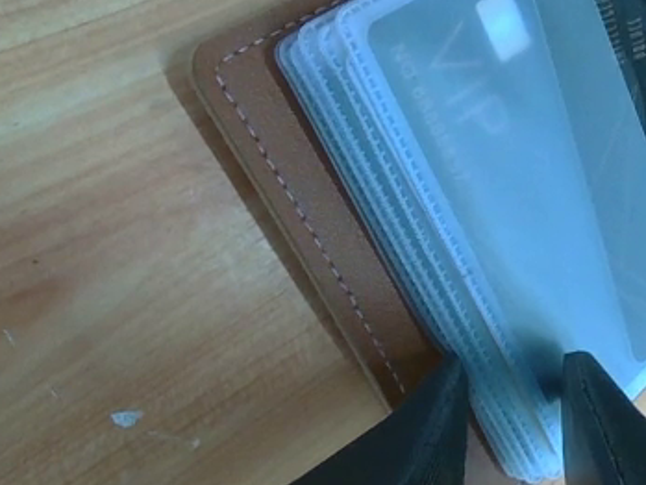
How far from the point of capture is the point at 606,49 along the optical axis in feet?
0.469

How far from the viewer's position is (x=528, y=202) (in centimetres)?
13.9

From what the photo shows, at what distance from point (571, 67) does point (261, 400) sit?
0.263 ft

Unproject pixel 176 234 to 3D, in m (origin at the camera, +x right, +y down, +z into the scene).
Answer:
(-0.022, -0.001, 0.134)

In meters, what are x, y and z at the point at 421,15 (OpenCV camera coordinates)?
(0.016, -0.036, 0.128)

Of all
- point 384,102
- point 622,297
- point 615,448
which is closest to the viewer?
point 615,448

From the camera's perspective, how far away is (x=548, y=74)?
0.139 meters

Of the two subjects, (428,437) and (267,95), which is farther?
(267,95)

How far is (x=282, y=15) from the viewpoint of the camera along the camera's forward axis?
0.136m

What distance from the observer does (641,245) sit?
15.0 centimetres

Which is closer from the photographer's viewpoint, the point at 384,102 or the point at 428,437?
the point at 428,437

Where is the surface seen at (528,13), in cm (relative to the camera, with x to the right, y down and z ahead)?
(3.6, -4.0, 13.7)

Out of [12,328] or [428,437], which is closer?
[428,437]

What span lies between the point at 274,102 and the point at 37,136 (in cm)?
3.3

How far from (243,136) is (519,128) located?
0.046 m

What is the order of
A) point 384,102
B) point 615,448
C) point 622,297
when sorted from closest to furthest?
point 615,448 → point 384,102 → point 622,297

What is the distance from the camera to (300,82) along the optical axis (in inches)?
5.06

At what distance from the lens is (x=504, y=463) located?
0.484 ft

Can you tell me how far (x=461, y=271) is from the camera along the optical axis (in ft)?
0.442

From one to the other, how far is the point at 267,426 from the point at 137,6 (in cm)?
7.0

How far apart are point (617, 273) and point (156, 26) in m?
0.091

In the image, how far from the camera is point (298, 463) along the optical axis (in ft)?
0.472
